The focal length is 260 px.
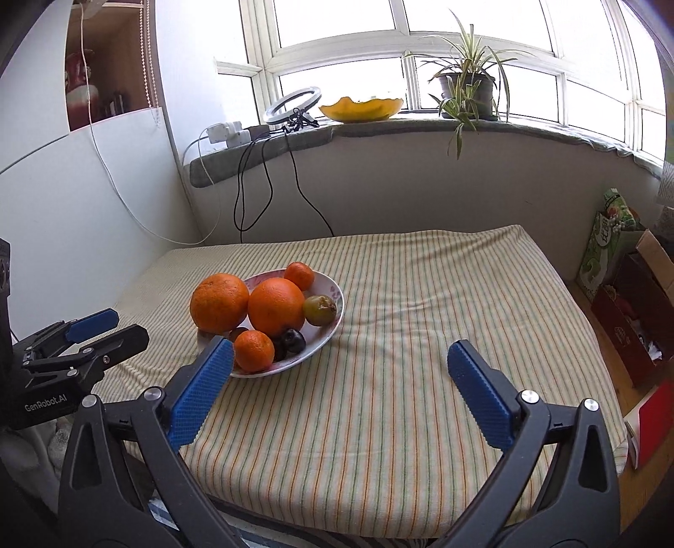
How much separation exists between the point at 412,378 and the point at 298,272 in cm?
17.8

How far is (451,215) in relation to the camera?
1.819ft

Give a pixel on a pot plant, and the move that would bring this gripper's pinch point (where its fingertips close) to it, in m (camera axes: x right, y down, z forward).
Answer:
(465, 86), offset (0.234, -0.371, 0.225)

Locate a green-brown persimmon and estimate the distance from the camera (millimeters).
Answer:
(319, 310), 252 millimeters

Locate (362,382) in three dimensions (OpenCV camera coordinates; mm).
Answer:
(22, 109, 225)

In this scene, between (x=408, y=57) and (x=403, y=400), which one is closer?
(x=403, y=400)

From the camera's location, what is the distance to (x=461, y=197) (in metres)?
0.527

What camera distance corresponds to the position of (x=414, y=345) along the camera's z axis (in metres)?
0.251

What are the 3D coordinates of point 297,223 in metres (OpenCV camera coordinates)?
(-0.103, -0.105, 0.632)

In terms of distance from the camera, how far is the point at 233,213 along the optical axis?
642 mm

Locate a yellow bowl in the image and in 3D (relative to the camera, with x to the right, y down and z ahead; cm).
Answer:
(360, 108), at (4.5, -32.7, 46.9)

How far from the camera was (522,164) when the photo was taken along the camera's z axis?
0.451 metres

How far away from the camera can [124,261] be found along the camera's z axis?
1.477 feet

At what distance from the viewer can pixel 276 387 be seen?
0.231 metres

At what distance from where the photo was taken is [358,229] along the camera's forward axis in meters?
0.619

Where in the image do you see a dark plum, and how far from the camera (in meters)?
(292, 339), 0.236 meters

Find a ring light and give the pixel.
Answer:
(292,103)

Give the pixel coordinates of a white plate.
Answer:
(334, 295)

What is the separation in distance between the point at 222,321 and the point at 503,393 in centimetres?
25.5

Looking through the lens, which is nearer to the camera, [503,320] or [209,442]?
[209,442]

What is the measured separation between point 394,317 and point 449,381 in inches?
4.07

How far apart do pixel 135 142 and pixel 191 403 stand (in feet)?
2.270

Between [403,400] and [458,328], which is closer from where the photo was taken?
[403,400]
